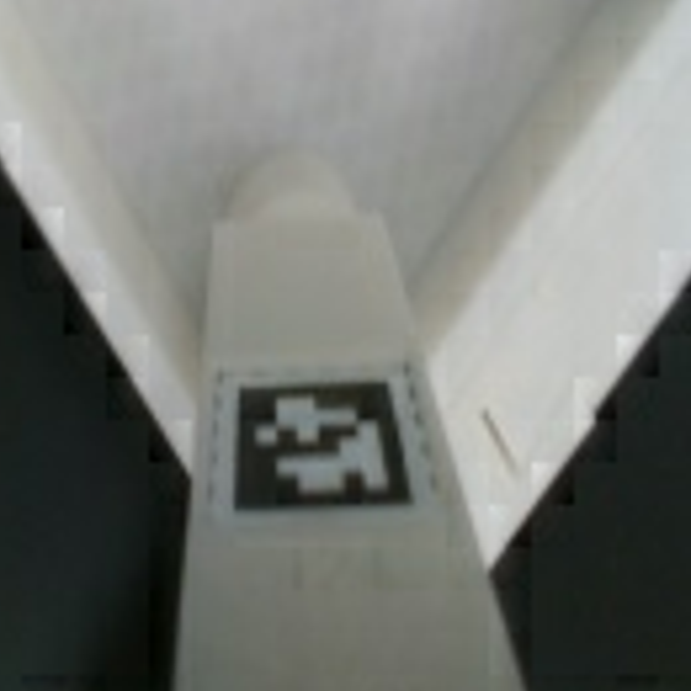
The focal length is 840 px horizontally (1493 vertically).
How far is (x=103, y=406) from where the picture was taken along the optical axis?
18.6cm

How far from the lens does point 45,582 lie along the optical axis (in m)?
0.191

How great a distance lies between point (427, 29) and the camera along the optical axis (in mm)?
179

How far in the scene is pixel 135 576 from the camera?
19.4cm

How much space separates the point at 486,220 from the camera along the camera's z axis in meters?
0.174

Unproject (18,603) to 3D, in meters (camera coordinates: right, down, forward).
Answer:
(-0.076, 0.034, 0.191)

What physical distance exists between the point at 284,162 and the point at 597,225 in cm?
6.2

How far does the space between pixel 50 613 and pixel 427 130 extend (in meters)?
0.107

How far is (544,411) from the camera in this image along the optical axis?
169 mm

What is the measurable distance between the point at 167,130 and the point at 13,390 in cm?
4.8

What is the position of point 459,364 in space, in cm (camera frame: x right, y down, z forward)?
(2.2, 0.2, 16.5)

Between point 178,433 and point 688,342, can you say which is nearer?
point 178,433

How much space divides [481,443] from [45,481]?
97 mm

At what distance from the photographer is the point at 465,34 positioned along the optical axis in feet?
0.591

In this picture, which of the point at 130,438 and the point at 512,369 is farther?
the point at 130,438

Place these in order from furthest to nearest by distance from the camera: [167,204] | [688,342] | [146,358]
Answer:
[688,342]
[167,204]
[146,358]

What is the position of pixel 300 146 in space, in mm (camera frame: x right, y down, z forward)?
(-10, -24, 180)

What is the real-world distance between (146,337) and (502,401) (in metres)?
0.070

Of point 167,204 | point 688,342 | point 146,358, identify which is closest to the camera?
point 146,358

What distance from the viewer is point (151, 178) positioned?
17.7cm

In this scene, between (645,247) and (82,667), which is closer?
(645,247)

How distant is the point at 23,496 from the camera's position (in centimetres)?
18.7

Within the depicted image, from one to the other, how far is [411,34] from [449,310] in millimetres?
36
